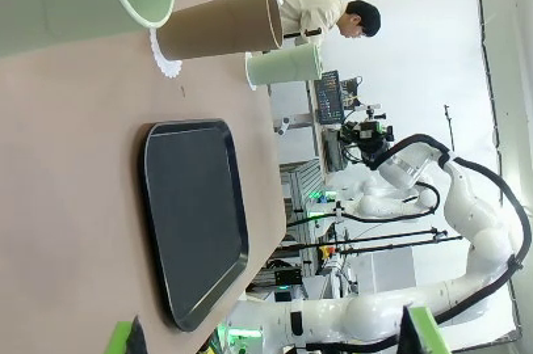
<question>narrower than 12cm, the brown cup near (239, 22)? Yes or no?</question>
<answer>Yes</answer>
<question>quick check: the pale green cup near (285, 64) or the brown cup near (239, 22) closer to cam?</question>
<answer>The brown cup is the nearer one.</answer>
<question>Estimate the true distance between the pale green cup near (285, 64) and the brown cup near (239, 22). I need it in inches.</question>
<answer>Somewhere around 18.4in.</answer>
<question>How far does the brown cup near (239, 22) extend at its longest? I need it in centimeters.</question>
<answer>Estimated 16.6cm.</answer>
